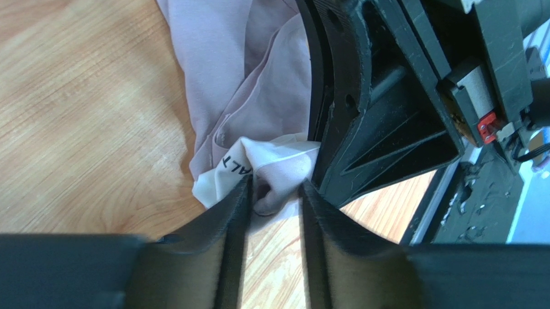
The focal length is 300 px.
the cloth seen at (234, 20) lateral offset from jaws = 2.4 cm left
fingertip plane to the cloth seen at (234, 20) = 8.4 cm
